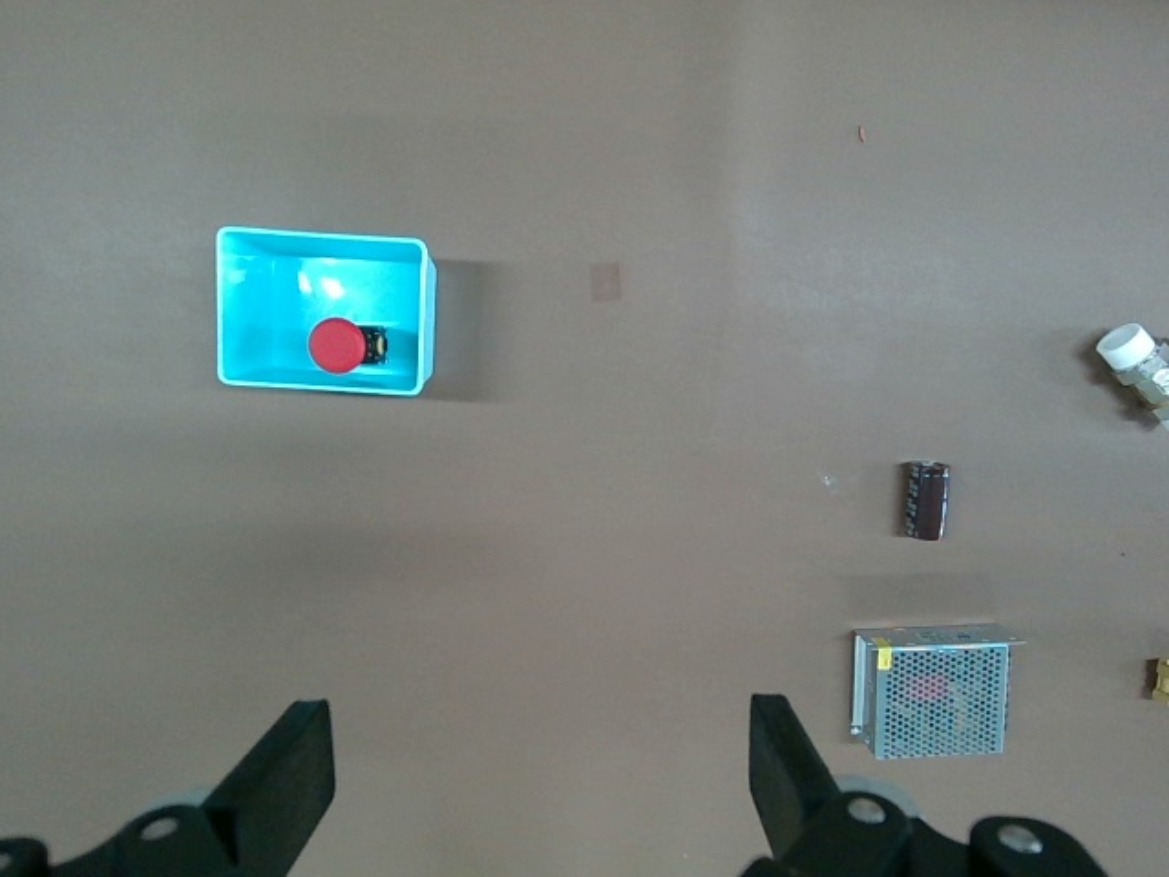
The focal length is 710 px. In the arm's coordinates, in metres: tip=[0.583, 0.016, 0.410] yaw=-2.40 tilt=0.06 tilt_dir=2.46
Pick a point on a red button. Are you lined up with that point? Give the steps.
Red button: pixel (335, 342)
Going straight down, the gripper lands at: (572, 445)
Gap right in the picture ≈ -0.160 m
Gap up in the picture ≈ 0.087 m
Picture right, in the arm's axes = (cos(yaw), sin(yaw)) = (cos(-2.40), sin(-2.40)) = (-0.737, -0.675)
Picture up, in the arm's axes = (-sin(yaw), cos(yaw)) = (0.675, -0.737)
Move = gap right * picture right + gap up * picture up = -0.160 * (-0.737, -0.675) + 0.087 * (0.675, -0.737) = (0.177, 0.044) m
Target = tip + move = (0.583, 0.016) + (0.177, 0.044) = (0.760, 0.060) m
Distance to move = sqrt(0.177^2 + 0.044^2) = 0.182 m
Lined up (within 0.02 m)? 0.182 >= 0.02, so no
